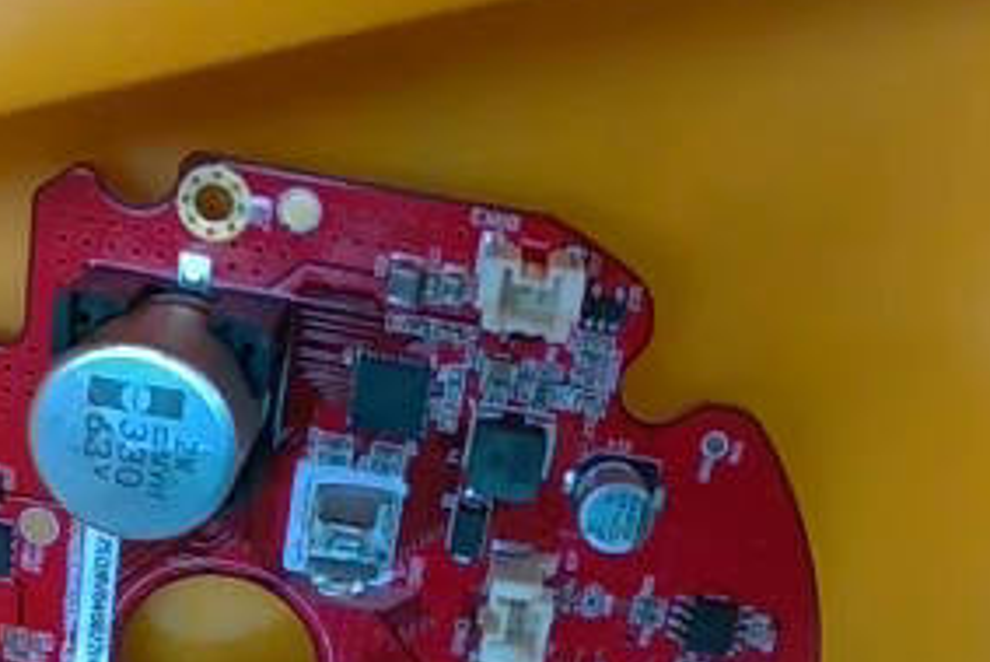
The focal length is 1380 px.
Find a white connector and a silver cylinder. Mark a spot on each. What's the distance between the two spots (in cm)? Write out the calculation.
White connector: pixel (508, 292), depth ≈ 10.6 cm
Silver cylinder: pixel (152, 418), depth ≈ 10.1 cm
Gap across the image ≈ 2.8 cm
Depth gap = 10.6 - 10.1 = 0.5 cm
Total distance = sqrt(gap across the image^2 + depth gap^2) = sqrt(2.8^2 + 0.5^2) = 2.8 cm
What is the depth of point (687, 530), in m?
0.12
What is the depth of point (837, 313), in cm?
12.8
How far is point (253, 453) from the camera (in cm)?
11.6
